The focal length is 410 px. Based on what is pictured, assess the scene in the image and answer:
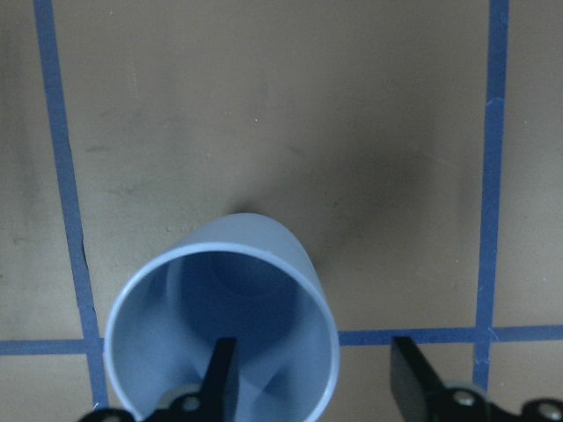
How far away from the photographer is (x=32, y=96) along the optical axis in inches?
8.71

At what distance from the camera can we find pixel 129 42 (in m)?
0.21

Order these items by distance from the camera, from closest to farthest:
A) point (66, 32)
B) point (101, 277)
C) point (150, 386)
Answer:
point (150, 386) < point (66, 32) < point (101, 277)

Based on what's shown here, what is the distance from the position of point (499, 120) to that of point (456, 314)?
11.3cm

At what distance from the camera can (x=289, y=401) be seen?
0.16 metres

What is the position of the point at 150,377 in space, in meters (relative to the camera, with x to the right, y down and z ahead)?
(-0.050, 0.063, 0.154)

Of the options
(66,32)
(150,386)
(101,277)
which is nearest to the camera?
(150,386)

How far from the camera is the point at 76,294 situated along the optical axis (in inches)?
9.60

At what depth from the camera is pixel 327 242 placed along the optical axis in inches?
9.24

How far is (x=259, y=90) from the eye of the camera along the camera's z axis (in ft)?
0.72

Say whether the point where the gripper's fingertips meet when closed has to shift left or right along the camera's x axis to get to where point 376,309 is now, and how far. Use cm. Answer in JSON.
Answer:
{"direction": "right", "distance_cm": 4.3}

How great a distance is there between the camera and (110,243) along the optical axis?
0.778 feet

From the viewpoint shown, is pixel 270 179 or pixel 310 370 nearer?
pixel 310 370

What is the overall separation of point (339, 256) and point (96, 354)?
161mm

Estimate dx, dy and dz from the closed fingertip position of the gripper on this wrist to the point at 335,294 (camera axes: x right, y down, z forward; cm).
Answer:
(1.9, -0.9, 8.1)

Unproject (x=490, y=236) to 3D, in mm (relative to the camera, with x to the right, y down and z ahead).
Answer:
(118, 14, 232)

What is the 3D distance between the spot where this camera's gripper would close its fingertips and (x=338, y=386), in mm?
108

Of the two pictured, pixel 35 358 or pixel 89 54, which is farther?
pixel 35 358

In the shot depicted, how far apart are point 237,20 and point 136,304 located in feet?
0.49

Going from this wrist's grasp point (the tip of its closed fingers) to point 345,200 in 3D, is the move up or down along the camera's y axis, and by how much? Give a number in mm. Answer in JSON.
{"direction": "up", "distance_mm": 64}

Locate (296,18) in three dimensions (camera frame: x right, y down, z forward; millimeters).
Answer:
(7, -99, 211)

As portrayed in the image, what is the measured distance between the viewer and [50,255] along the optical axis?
9.42 inches

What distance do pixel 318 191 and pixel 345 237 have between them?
0.103ft

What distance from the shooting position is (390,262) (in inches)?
9.31

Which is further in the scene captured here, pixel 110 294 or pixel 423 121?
pixel 110 294

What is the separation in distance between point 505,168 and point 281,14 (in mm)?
146

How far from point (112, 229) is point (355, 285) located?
0.14 meters
